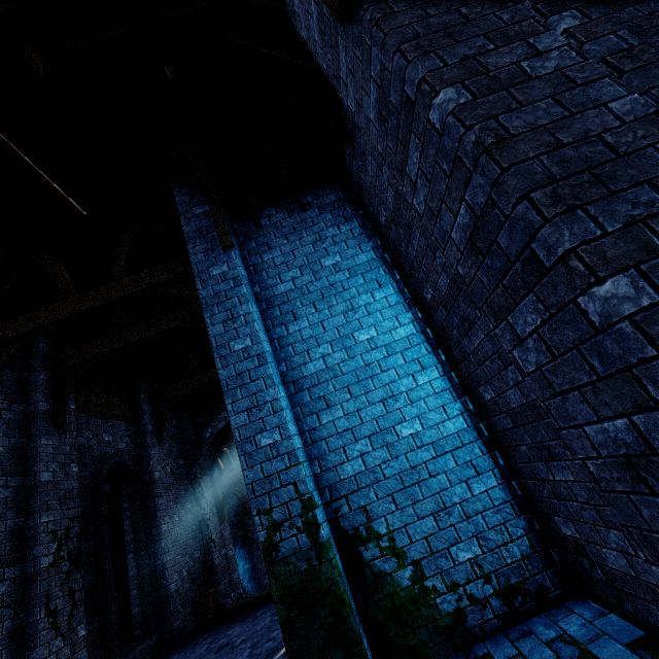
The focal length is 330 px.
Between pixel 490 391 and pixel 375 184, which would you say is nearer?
pixel 490 391

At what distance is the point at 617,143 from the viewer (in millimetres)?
1804

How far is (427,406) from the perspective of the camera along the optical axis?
473 centimetres

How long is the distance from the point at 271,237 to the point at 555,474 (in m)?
5.47

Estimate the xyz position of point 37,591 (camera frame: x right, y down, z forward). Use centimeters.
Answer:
(-503, 452, 568)

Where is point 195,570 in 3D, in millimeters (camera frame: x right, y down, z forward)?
(-4343, 7803, 10648)

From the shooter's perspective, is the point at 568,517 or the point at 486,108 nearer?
the point at 486,108

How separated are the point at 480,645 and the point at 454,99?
5293mm

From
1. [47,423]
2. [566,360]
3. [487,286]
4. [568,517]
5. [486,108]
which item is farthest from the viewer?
[47,423]

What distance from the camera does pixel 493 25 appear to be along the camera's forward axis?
7.66 ft

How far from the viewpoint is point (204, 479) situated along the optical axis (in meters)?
13.0

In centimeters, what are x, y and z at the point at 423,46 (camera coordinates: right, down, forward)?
(66, -198, 231)

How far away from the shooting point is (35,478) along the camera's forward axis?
21.1ft

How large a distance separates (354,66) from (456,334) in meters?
3.16

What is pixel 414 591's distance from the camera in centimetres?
391

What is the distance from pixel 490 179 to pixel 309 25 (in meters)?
3.50

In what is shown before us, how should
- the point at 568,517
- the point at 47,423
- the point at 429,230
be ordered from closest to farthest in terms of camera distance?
the point at 429,230, the point at 568,517, the point at 47,423

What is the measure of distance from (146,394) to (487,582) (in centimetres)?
1097

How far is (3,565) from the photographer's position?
18.2ft

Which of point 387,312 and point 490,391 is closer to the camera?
point 490,391

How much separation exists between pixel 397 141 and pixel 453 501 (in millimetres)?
4201

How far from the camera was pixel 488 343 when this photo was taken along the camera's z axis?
364cm

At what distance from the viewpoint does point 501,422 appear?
4039 mm
